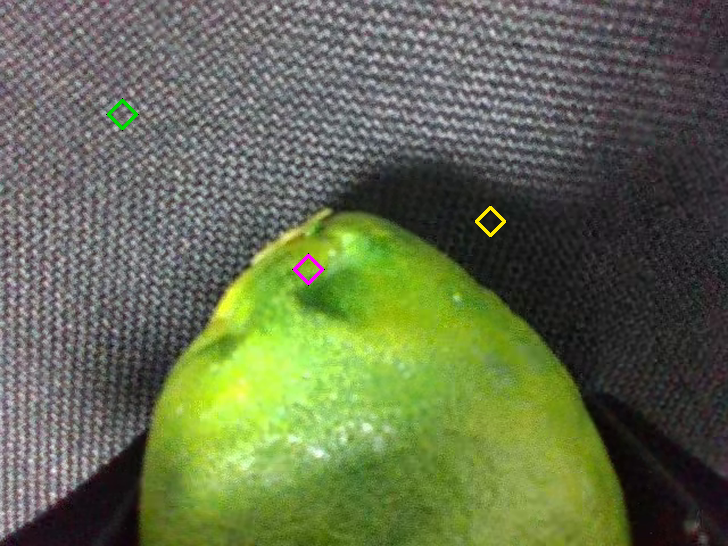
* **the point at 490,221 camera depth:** 11 centimeters
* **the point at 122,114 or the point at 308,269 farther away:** the point at 122,114
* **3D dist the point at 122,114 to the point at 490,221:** 6 centimeters
